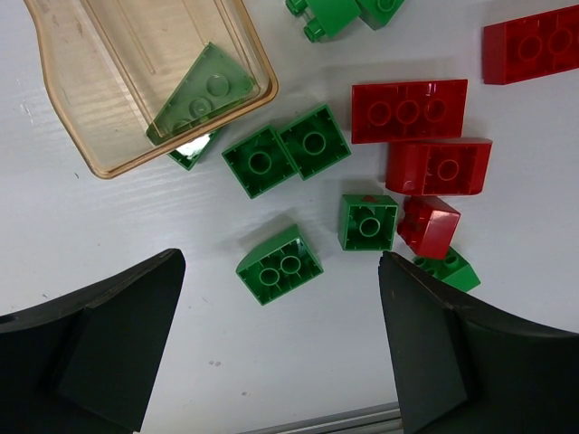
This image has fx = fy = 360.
The curved green brick located at (366, 216) width? No need to be exact. Answer in a sentence.
The curved green brick located at (366, 216) is approximately 34 mm in width.
What distance is the tan-tinted container located at (146, 76) from the camera at? No need to be exact. Answer in a sentence.
The distance between the camera and the tan-tinted container located at (146, 76) comes out to 199 mm.
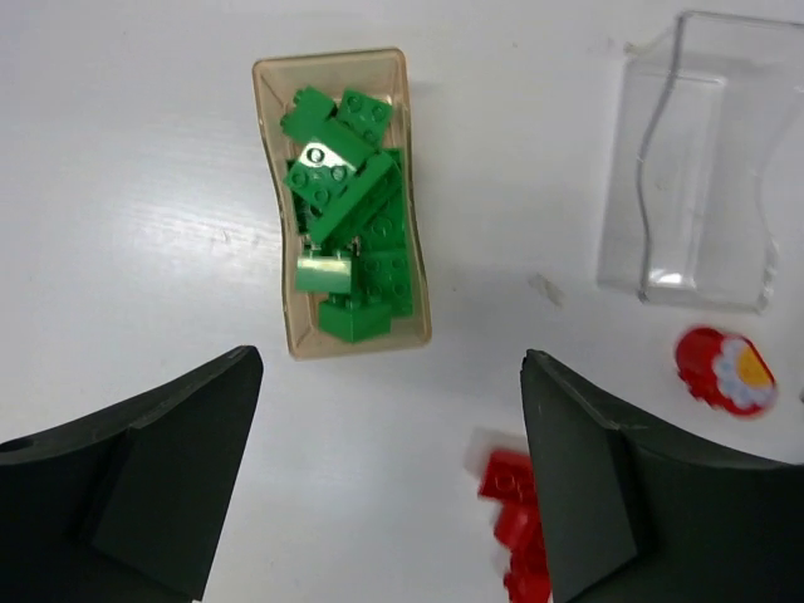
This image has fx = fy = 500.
The dark green lego located at (322, 273) width? No need to be exact. Answer in a sentence.
The dark green lego located at (322, 273) is approximately 22 mm in width.
What distance is the dark green lego located at (322, 273) from the camera at? No need to be exact. Answer in a sentence.
The distance between the camera and the dark green lego located at (322, 273) comes out to 277 mm.
